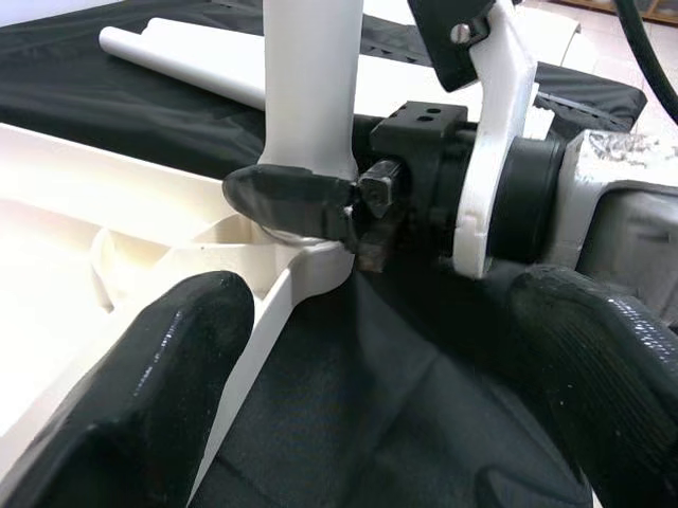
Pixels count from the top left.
Input: how far is it the point at (14, 368) to the corner socket at (307, 265)
[m]
Output: 0.129 m
Input: closer to camera: the point at (407, 110) or the corner socket at (307, 265)?
Output: the point at (407, 110)
Input: depth from camera for the point at (461, 253)
[m]
Output: 0.138 m
Input: What distance separates the point at (356, 124) from the camera? [m]
Output: 0.183 m
